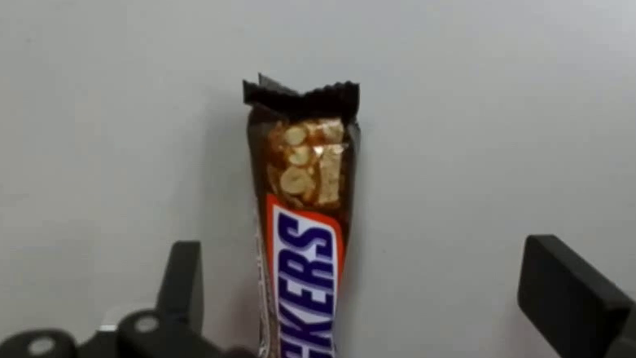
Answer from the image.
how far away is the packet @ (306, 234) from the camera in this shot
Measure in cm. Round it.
17
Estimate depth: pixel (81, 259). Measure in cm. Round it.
19
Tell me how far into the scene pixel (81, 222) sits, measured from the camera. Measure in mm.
184
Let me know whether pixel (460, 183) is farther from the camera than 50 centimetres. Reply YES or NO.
NO
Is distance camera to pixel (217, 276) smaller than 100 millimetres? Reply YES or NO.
NO
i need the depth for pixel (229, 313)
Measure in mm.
198
